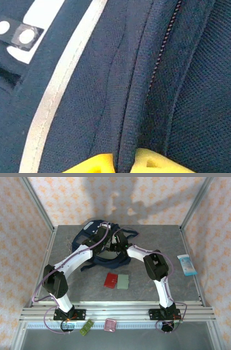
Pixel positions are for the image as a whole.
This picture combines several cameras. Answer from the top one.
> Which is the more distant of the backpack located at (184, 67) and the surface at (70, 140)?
I think the surface at (70, 140).
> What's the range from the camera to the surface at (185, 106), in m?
About 0.093 m.
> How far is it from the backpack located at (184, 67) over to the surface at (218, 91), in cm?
The distance is about 1.3 cm.
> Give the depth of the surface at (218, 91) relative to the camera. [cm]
It's about 9.1 cm away.
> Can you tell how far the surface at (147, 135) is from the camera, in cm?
9.3 cm or so.
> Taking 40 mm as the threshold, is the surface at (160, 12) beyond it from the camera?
Yes.
